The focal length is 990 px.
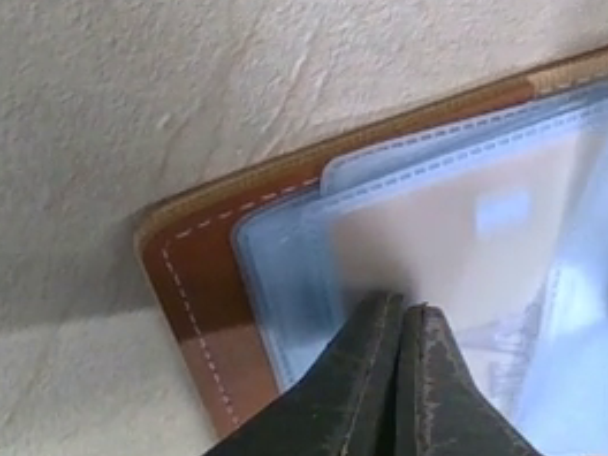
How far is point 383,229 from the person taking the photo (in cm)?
14.1

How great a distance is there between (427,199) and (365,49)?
2.7 cm

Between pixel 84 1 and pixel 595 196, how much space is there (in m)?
0.083

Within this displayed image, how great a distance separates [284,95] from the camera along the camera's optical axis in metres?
0.125

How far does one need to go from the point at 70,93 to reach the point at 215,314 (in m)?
0.041

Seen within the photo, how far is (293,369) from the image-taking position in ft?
0.510

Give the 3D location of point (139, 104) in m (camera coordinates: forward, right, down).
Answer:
(0.119, -0.019, -0.015)

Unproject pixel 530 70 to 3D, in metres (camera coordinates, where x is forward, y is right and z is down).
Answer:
(0.136, 0.032, -0.022)

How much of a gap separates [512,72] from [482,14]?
13mm

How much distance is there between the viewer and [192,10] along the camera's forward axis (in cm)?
11.2

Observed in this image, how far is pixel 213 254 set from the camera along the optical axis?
0.446 feet

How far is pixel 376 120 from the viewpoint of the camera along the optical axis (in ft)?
0.438

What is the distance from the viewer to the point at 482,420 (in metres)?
0.096

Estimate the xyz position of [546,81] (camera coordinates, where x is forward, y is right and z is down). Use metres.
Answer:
(0.136, 0.035, -0.021)

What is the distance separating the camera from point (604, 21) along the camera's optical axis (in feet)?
0.439

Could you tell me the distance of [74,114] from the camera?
0.384 feet

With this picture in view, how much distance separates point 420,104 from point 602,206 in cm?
3.8

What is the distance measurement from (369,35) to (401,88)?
0.011 m
